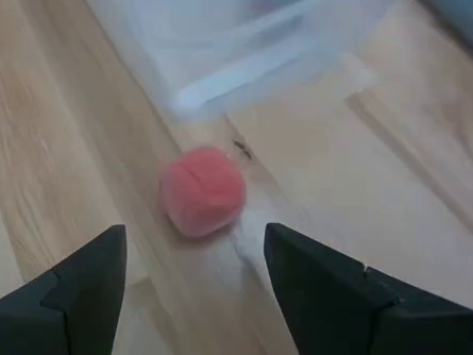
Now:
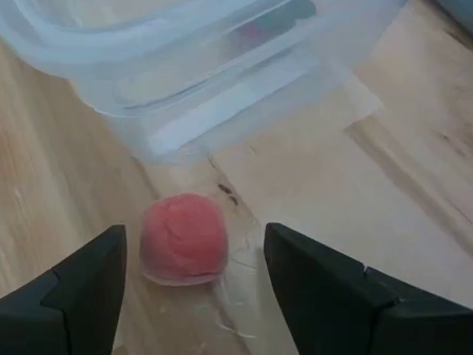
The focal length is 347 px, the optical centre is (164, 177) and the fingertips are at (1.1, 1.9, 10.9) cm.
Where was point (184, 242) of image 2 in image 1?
[204, 194]
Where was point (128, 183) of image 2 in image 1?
[151, 138]
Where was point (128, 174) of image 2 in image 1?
[151, 131]
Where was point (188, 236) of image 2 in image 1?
[208, 188]
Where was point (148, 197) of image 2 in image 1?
[170, 150]
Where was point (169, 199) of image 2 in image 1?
[190, 152]
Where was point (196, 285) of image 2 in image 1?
[216, 232]
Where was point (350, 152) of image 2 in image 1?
[350, 120]
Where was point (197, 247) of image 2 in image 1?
[215, 199]
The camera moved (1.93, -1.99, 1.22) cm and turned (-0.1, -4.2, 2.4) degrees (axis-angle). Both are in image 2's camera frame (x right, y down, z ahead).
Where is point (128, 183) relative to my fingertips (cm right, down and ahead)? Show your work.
Match in image 1: (151, 138)
Lens distortion: small
Without the rotation = (151, 138) rotated by (0.1, 4.2, -2.4) degrees = (175, 137)
Shift in x = 175 - 128 = 47 px
Pixels from centre = 175 - 164 = 11 px
Depth = (focal length * move right - pixels from centre * move ahead) / shift = (347 * 1.93 - 11 * 1.22) / 47 = (669.71 - 13.42) / 47 = 656.29 / 47 = 14.0 cm
Right of the camera = (x - centre x) * depth / focal length = (128 - 164) * 14.0 / 347 = -1.5 cm
Down from the camera = (y - centre y) * depth / focal length = (183 - 177) * 14.0 / 347 = 0.2 cm
Offset = (right, down, depth) - fingertips = (-1.5, 0.2, 14.0) - (1.1, 1.9, 10.9) = (-2.6, -1.7, 3.1) cm
Would closing now pinch that exact spot? no
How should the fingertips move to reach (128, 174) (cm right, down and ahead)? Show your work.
Match in image 1: (151, 131)
Lens distortion: small
Without the rotation = (151, 131) rotated by (0.1, 4.2, -2.4) degrees = (175, 130)
Shift in x = 175 - 128 = 47 px
Pixels from centre = 175 - 164 = 11 px
Depth = (focal length * move right - pixels from centre * move ahead) / shift = (347 * 1.93 - 11 * 1.22) / 47 = (669.71 - 13.42) / 47 = 656.29 / 47 = 14.0 cm
Right of the camera = (x - centre x) * depth / focal length = (128 - 164) * 14.0 / 347 = -1.5 cm
Down from the camera = (y - centre y) * depth / focal length = (174 - 177) * 14.0 / 347 = -0.1 cm
Offset = (right, down, depth) - fingertips = (-1.5, -0.1, 14.0) - (1.1, 1.9, 10.9) = (-2.6, -2.0, 3.1) cm
Would closing now pinch that exact spot? no
